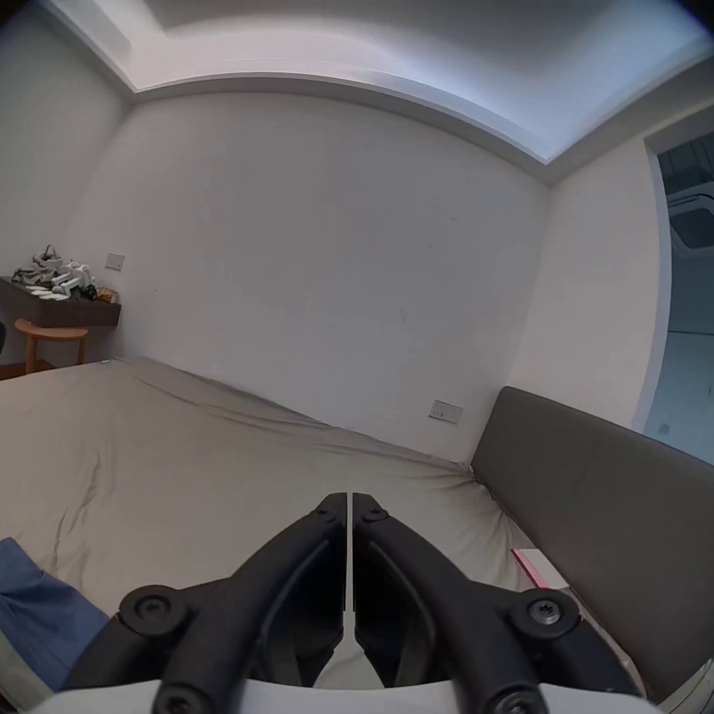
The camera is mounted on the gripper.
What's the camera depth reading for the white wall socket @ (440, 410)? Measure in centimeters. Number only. 143.0
